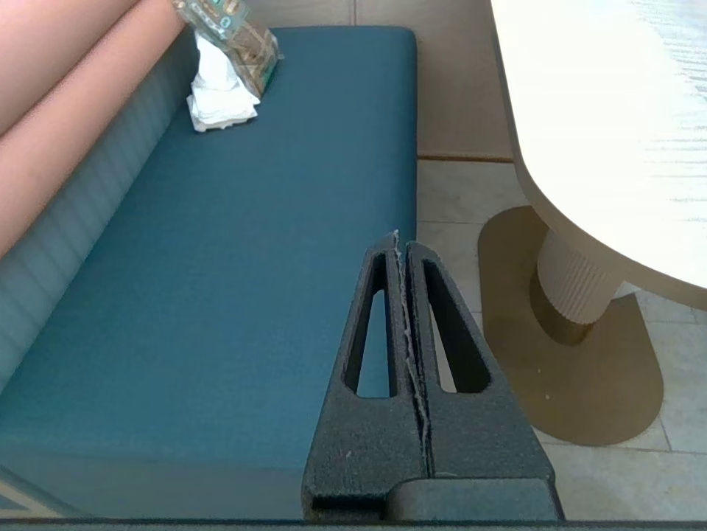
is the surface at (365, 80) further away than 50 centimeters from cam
yes
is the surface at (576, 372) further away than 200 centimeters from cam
no
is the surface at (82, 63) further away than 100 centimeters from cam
no
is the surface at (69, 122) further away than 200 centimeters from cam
no
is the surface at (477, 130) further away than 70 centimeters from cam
yes
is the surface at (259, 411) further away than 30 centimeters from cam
yes
